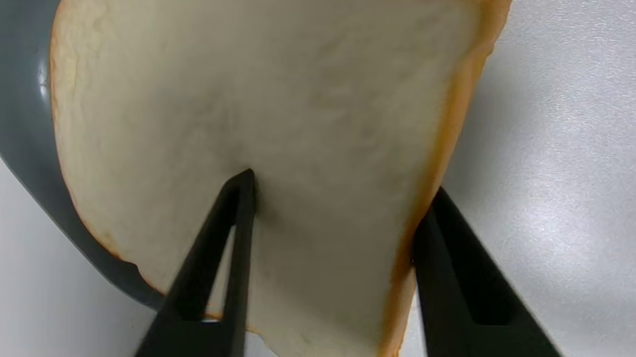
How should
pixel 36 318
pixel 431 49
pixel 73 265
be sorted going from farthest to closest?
pixel 36 318, pixel 73 265, pixel 431 49

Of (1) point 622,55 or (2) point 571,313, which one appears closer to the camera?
(1) point 622,55

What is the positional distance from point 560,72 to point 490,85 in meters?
0.02

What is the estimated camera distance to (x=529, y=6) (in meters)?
0.13

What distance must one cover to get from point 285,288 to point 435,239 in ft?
0.14

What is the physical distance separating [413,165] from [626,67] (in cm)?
8.1

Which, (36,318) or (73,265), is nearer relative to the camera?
(73,265)

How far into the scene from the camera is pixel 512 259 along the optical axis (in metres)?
0.15

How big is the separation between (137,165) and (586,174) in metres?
0.14

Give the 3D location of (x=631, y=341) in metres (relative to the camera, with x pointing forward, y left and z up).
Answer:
(0.155, -0.108, -0.056)

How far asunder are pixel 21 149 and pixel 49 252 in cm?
7.7

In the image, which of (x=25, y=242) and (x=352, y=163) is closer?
(x=352, y=163)

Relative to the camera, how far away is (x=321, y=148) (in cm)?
9.8

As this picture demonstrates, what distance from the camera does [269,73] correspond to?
0.328ft

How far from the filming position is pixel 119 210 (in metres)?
0.13

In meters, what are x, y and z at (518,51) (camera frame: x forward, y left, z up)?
(0.133, -0.058, 0.037)

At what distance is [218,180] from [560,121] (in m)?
0.10

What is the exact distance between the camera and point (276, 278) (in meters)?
0.11

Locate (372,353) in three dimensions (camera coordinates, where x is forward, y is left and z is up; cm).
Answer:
(10.6, -1.3, -4.3)

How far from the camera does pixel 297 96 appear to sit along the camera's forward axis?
0.321ft

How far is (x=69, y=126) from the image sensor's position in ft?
0.44

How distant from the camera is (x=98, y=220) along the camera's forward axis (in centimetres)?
14.0

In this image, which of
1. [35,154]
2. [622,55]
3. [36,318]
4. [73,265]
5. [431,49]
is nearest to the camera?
[431,49]
